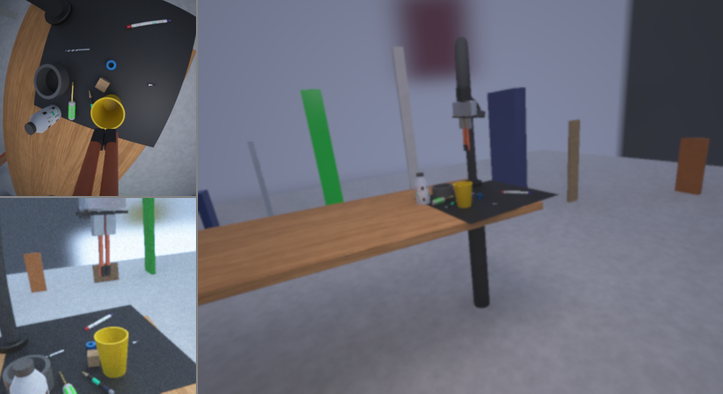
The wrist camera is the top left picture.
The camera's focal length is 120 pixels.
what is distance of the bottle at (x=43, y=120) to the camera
~28.1 centimetres
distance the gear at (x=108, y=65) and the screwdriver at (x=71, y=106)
~14.6 centimetres
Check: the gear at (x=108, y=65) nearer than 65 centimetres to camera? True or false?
true
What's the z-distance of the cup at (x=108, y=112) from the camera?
~32.0 centimetres
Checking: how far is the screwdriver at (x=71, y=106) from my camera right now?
~33.0 centimetres
